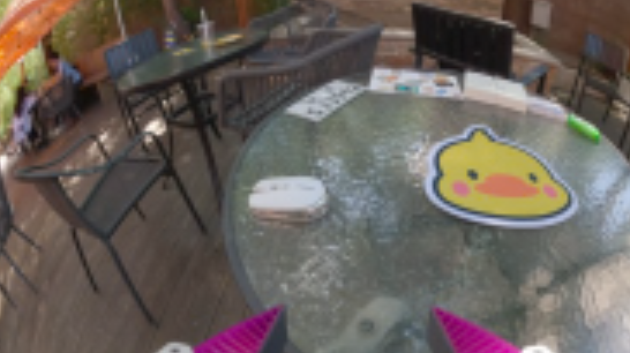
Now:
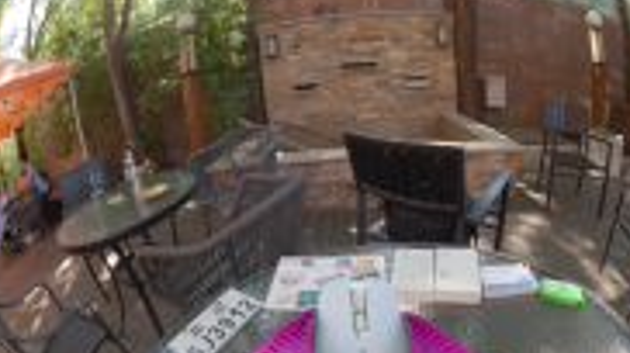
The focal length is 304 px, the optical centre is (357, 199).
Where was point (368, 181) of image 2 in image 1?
[427, 45]
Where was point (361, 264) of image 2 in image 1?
[439, 79]
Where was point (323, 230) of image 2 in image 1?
hidden
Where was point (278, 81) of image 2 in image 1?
out of view
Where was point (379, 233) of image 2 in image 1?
hidden
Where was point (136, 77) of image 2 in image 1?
out of view
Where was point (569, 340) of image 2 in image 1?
[590, 152]
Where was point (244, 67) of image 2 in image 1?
out of view
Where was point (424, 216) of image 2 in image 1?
hidden
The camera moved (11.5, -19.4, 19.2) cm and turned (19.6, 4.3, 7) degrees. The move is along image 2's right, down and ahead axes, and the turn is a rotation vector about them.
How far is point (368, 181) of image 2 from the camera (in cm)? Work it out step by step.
Match in image 1: (427, 45)
Lens distortion: too large to triangulate
Estimated depth ≈ 116.2 cm
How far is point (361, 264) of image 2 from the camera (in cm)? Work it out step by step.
Match in image 1: (439, 79)
Lens distortion: too large to triangulate
Estimated depth ≈ 56.9 cm
